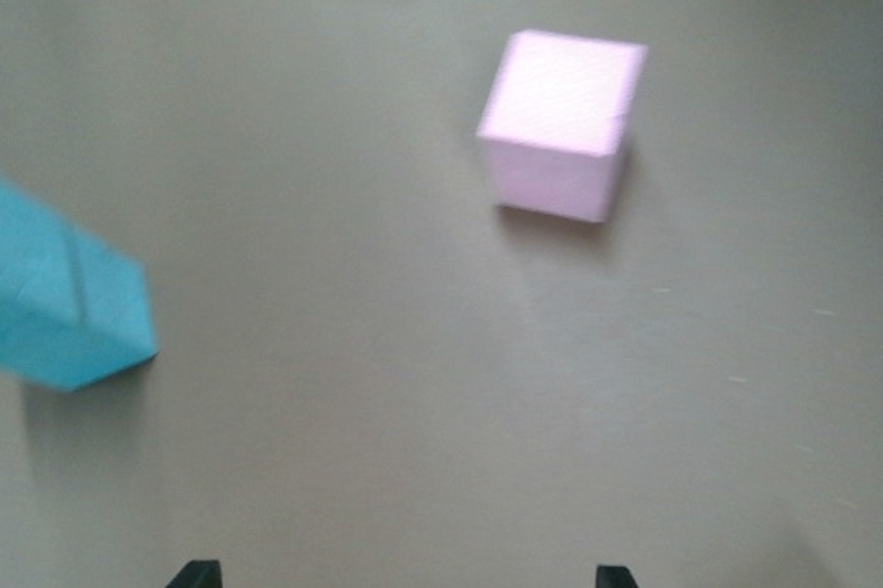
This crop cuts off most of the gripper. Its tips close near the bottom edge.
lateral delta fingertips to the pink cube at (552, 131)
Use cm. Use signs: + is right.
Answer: 5.6
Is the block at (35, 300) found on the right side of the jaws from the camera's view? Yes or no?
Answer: No
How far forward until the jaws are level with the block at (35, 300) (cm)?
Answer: 13.6
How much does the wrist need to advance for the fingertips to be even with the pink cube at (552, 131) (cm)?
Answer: 14.4
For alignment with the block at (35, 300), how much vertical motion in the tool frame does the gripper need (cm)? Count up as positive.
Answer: 6.7
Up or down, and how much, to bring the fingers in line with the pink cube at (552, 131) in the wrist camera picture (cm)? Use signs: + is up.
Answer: 14.3
